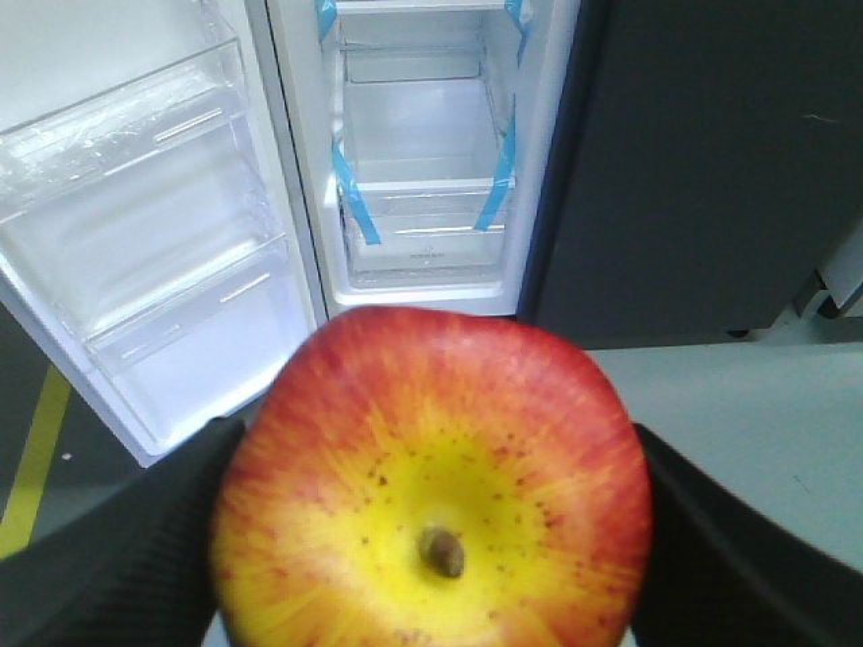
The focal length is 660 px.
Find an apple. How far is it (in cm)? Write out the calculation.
Location: (436, 484)
Endpoints: (225, 476), (647, 476)
Apparent span = 647 - 225 = 422 px
True span ~ 6.0 cm
Depth = focal length * true span / apparent span = 660 * 6.0 / 422 = 9.4 cm
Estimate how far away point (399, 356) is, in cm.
10.0
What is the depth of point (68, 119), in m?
0.58
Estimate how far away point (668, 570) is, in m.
0.09
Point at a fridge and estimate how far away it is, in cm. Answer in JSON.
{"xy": [232, 171], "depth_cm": 82.8}
